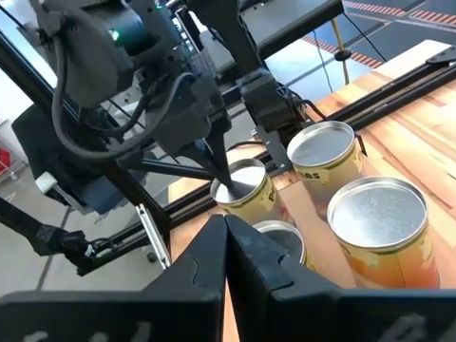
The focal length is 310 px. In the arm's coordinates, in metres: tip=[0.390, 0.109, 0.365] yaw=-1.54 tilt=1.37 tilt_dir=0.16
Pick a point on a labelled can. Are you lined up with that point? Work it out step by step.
Labelled can: at (376, 210)
Spot straight below the gripper: below the picture
Gap right in the picture ≈ 0.065 m
Gap up in the picture ≈ 0.099 m
Picture right, in the arm's axes = (cos(yaw), sin(yaw)) = (cos(-1.54), sin(-1.54)) = (0.031, -1.000)
Picture up, in the arm's axes = (-sin(yaw), cos(yaw)) = (1.000, 0.031)
Move = gap right · picture right + gap up · picture up = 0.065 · (0.031, -1.000) + 0.099 · (1.000, 0.031) = (0.101, -0.062) m
Goal = tip + move = (0.390, 0.109) + (0.101, -0.062) = (0.491, 0.047) m
Length of the move = √(0.101² + (-0.062)²) = 0.119 m
Lined up (within 0.02 m)? 0.119 ≥ 0.02, so no
